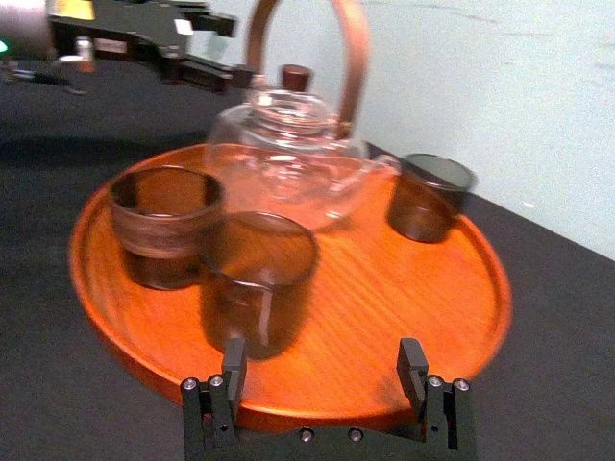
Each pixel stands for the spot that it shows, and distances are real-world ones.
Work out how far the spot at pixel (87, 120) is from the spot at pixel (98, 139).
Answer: Approximately 6.3 centimetres.
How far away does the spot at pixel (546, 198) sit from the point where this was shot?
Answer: Approximately 42.1 centimetres.
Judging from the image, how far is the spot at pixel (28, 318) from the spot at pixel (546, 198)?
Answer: Approximately 48.3 centimetres.
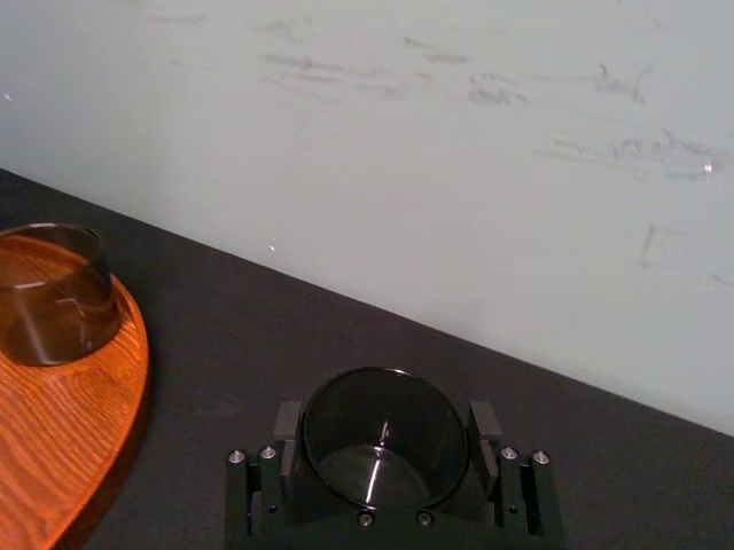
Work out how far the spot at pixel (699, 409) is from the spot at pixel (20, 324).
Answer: Approximately 43.3 centimetres.
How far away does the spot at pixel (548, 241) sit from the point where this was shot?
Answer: Approximately 29.7 centimetres.
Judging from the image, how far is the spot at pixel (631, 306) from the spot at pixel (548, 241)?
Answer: Approximately 7.0 centimetres.
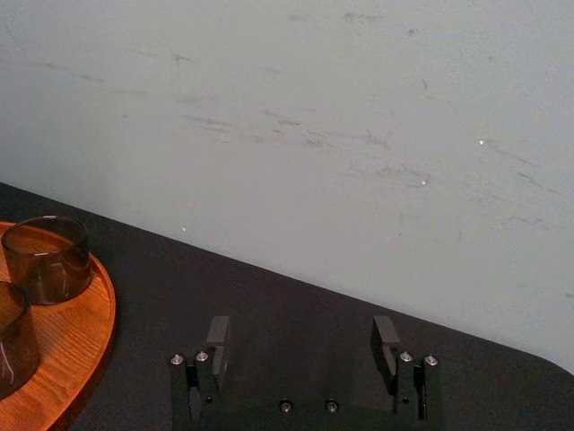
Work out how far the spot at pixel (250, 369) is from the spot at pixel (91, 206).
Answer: Approximately 34.6 centimetres.
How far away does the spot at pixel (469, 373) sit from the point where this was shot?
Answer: Approximately 35.9 centimetres.
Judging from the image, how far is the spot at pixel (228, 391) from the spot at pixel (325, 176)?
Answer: Approximately 23.6 centimetres.
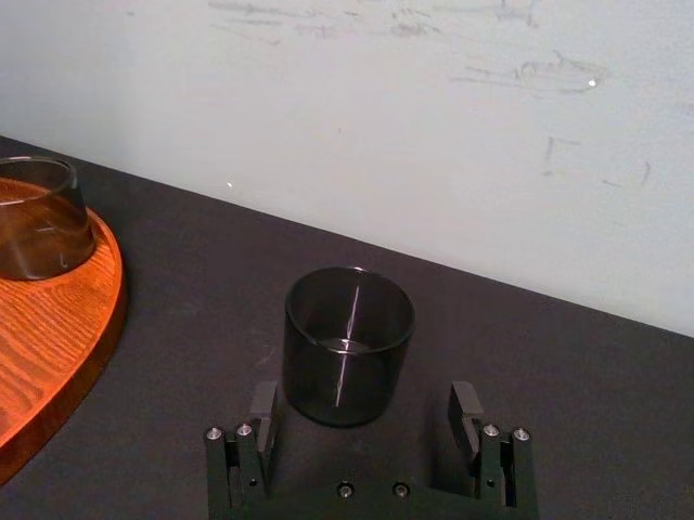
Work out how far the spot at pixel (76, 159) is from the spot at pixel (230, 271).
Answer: Approximately 26.6 centimetres.
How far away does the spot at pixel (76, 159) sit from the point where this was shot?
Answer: Approximately 45.4 centimetres.
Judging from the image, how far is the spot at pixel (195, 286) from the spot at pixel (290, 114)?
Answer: Approximately 15.9 centimetres.
